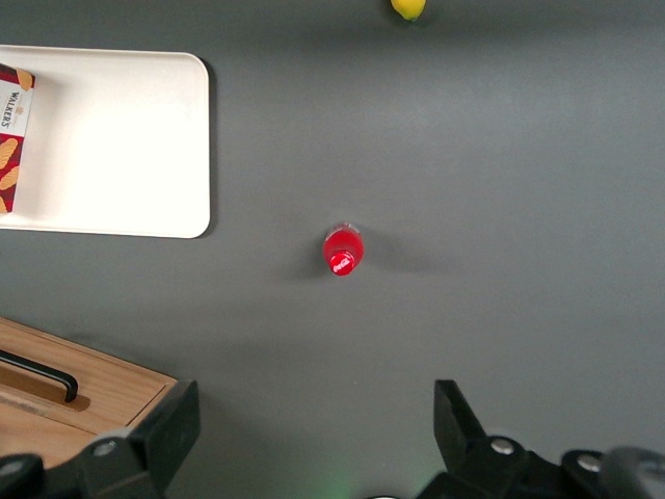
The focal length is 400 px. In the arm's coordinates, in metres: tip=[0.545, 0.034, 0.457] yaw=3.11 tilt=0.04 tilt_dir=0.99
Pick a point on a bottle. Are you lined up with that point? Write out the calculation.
Bottle: at (343, 251)
Going straight down, the gripper lands at: (336, 249)
Gap right in the image: about 0.008 m
Gap up in the image: about -0.001 m
Image right, in the arm's axes = (cos(yaw), sin(yaw)) = (cos(3.11), sin(3.11)) = (-1.000, 0.032)
Image up, in the arm's axes = (-sin(yaw), cos(yaw)) = (-0.032, -1.000)
Move = gap right * image right + gap up * image up = 0.008 * (-1.000, 0.032) + (-0.001) * (-0.032, -1.000) = (-0.008, 0.001) m
Target = tip + move = (0.545, 0.034) + (-0.008, 0.001) = (0.537, 0.035) m
Distance to move = sqrt((-0.008)^2 + 0.001^2) = 0.008 m
Lined up (within 0.02 m)? 0.008 < 0.02, so yes
